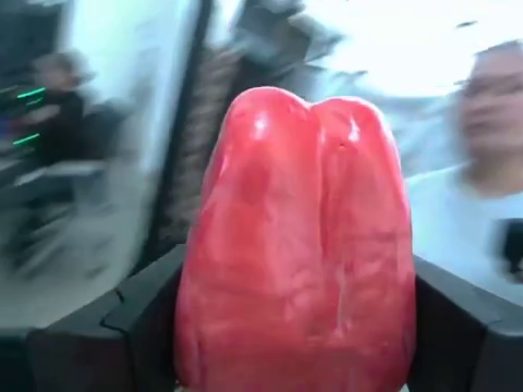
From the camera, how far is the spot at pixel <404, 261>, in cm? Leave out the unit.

8.0

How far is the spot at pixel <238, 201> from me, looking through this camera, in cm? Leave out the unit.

7.6

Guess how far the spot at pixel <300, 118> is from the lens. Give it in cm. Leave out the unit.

8.1

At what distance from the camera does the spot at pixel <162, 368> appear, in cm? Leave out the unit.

7.7

